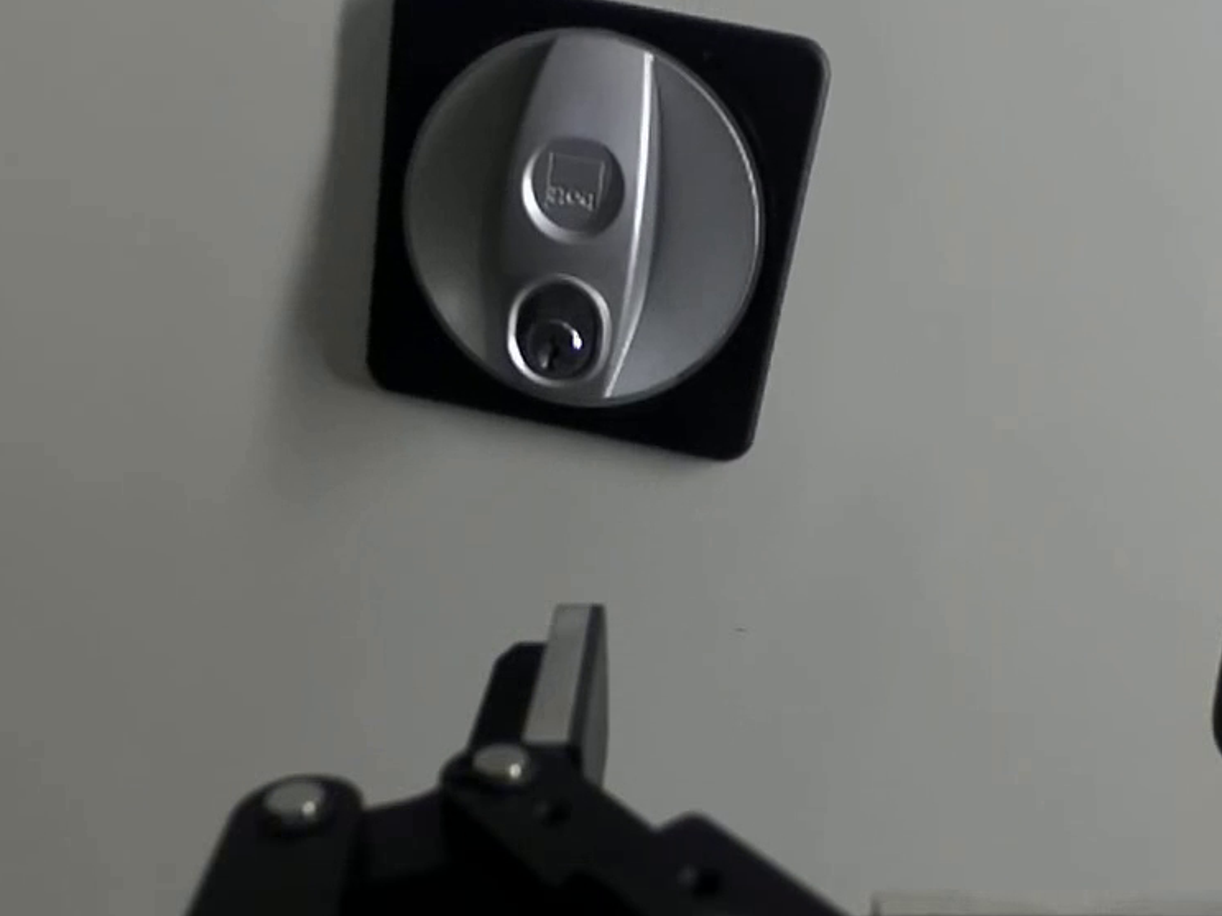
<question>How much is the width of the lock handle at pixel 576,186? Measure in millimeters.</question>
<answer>32 mm</answer>
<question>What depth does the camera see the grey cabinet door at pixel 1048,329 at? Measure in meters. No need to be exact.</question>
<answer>0.24 m</answer>
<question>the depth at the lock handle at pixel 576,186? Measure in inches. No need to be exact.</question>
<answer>9 in</answer>
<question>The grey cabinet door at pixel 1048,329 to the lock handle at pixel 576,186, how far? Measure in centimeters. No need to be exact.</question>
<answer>10 cm</answer>
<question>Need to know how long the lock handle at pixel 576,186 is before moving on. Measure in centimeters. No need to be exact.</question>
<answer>7 cm</answer>
